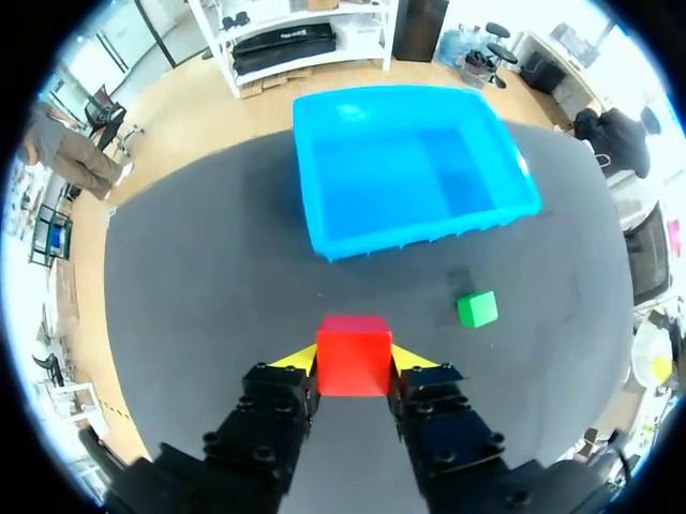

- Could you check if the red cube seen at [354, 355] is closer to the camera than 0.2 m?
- yes
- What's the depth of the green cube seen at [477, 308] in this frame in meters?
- 0.189 m
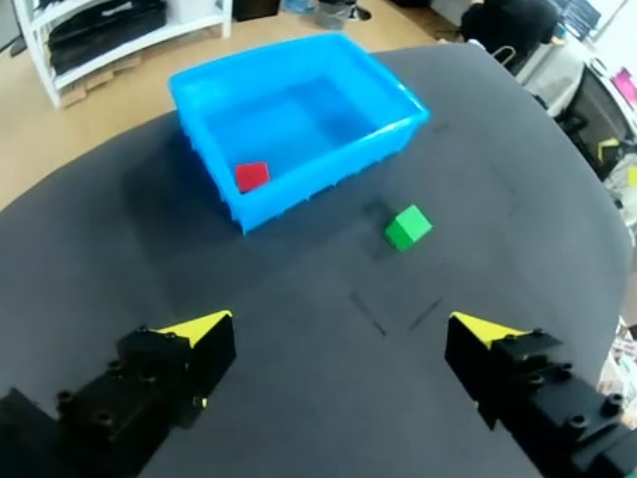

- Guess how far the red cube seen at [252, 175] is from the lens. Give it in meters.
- 0.253 m
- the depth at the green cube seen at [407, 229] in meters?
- 0.269 m
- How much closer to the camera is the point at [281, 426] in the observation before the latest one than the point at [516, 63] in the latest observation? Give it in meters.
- 1.238 m
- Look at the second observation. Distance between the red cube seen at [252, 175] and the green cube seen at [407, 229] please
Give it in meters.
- 0.150 m
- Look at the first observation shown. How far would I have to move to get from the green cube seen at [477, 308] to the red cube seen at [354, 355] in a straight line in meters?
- 0.153 m
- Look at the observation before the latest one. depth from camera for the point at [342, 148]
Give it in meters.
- 0.241 m
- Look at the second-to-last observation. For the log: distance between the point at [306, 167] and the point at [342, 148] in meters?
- 0.100 m
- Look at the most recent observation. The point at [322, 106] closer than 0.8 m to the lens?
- yes
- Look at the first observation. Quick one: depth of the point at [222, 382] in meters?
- 0.196 m
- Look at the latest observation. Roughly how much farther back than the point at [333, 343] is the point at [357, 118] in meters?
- 0.099 m
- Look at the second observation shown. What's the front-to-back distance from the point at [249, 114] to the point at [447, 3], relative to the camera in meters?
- 1.602 m
